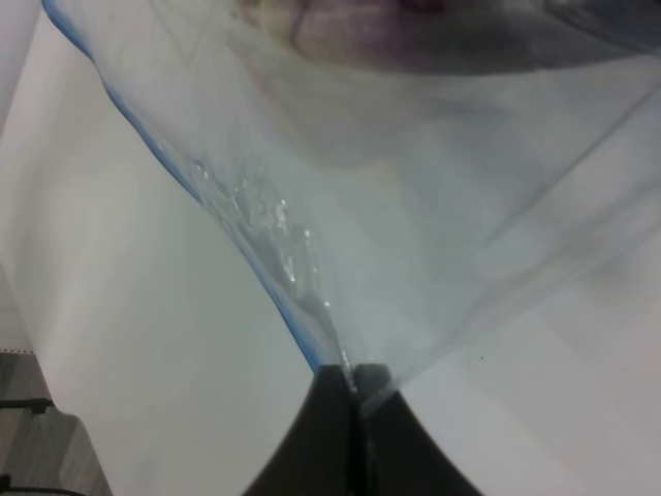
[request] The point at (301, 56) farther than the point at (513, 268) by?
[reply] 9.3 centimetres
[request] The point at (639, 165) is it farther from camera than the point at (108, 88)? Write 1 for yes and 0 for no.
[reply] 0
[request] Given the point at (120, 365) and the point at (637, 395), return the one closer to the camera.
[reply] The point at (637, 395)
